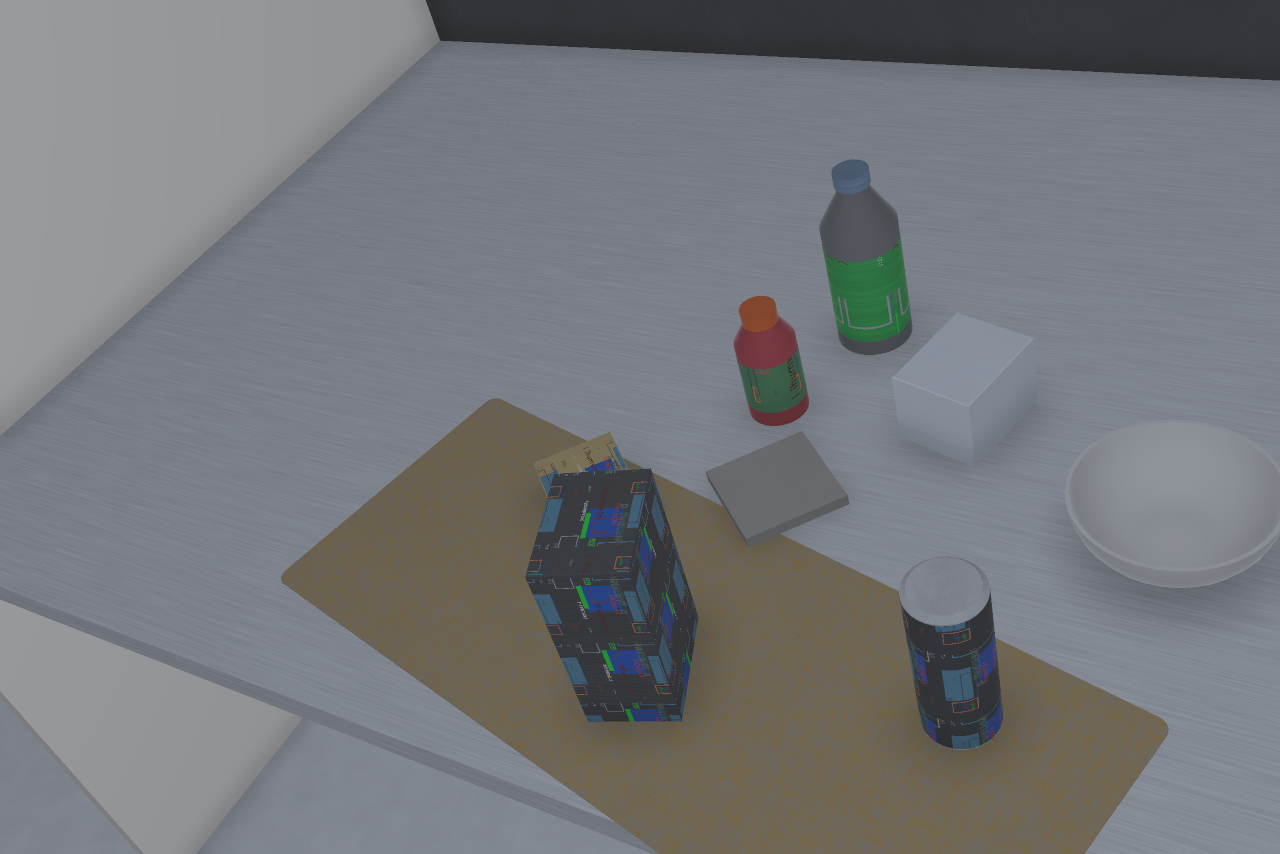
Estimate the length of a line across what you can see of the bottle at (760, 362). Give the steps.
Actual span ≈ 4.9 cm
Opposite edges: (739, 367), (799, 354)
Apparent span = sqrt((799 - 739)^2 + (367 - 354)^2) = 61 px
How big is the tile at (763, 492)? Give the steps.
Actual span ≈ 8.7 cm
Opposite edges: (726, 509), (826, 466)
Apparent span = sqrt((826 - 726)^2 + (509 - 466)^2) = 109 px
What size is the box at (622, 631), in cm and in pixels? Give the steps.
Actual span ≈ 18.2 cm
Opposite edges: (572, 473), (651, 720)
Apparent span = sqrt((651 - 572)^2 + (720 - 473)^2) = 259 px
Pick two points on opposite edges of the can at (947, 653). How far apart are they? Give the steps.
Actual span ≈ 5.2 cm
Opposite edges: (910, 660), (995, 646)
Apparent span = sqrt((995 - 910)^2 + (660 - 646)^2) = 86 px
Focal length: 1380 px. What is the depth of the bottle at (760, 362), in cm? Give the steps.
Distance from the camera = focal length * actual span / apparent span = 1380 * 4.9 / 61 = 110.9 cm
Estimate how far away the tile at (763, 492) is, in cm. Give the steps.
Distance from the camera = focal length * actual span / apparent span = 1380 * 8.7 / 109 = 110.1 cm
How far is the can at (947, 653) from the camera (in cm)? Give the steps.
Distance from the camera = focal length * actual span / apparent span = 1380 * 5.2 / 86 = 83.4 cm
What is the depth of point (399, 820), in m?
1.726
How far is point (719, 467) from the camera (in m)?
1.118
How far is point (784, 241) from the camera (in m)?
1.346
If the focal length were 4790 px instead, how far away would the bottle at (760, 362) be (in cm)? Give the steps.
Distance from the camera = focal length * actual span / apparent span = 4790 * 4.9 / 61 = 384.8 cm
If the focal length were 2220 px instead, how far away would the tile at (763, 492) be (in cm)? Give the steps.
Distance from the camera = focal length * actual span / apparent span = 2220 * 8.7 / 109 = 177.2 cm
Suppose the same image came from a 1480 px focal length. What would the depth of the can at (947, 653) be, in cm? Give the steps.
Distance from the camera = focal length * actual span / apparent span = 1480 * 5.2 / 86 = 89.5 cm
